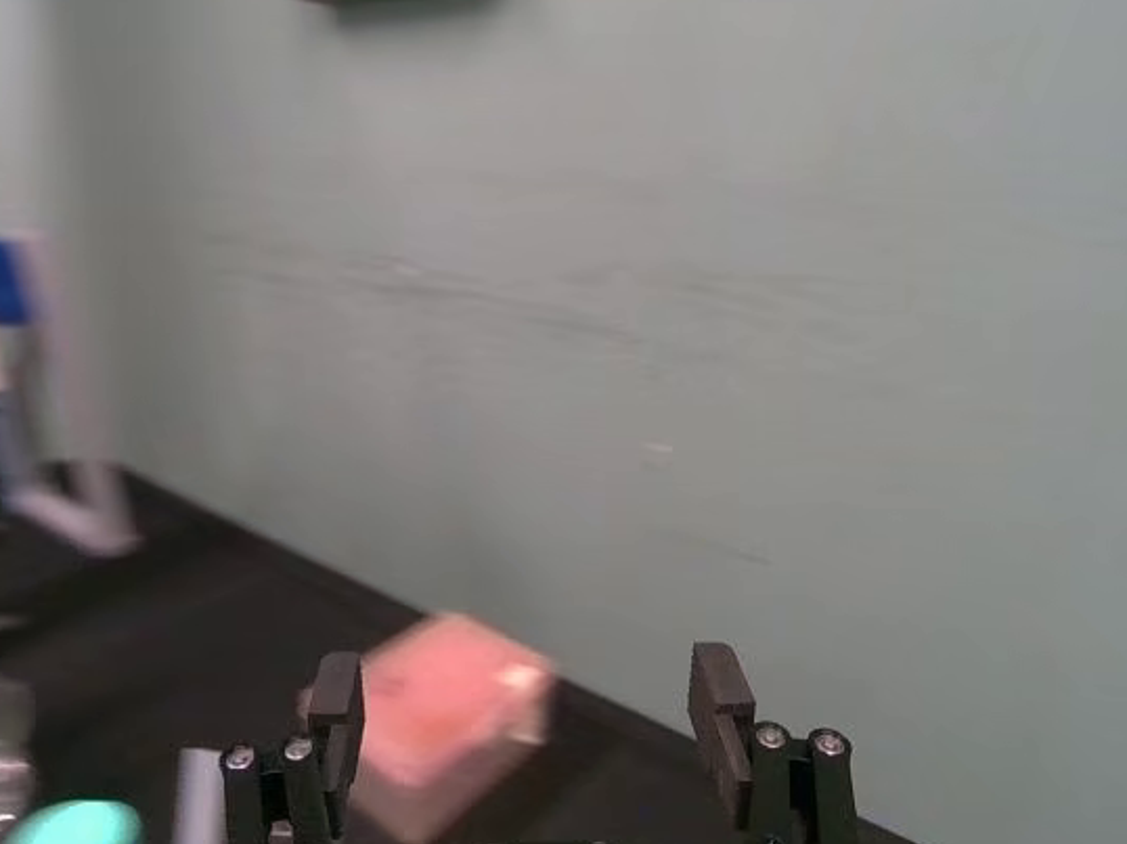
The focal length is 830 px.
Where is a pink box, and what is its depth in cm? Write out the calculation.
Location: (455, 694)
Opposite edges: (377, 649), (496, 782)
Size in the image = sqrt((496 - 377)**2 + (782 - 649)**2) = 178 px
Real size ~ 10.0 cm
Depth = focal length * real size / size in the image = 830 * 10.0 / 178 = 46.6 cm
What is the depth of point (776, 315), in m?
0.686
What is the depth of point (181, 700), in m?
0.533
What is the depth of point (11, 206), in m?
1.523
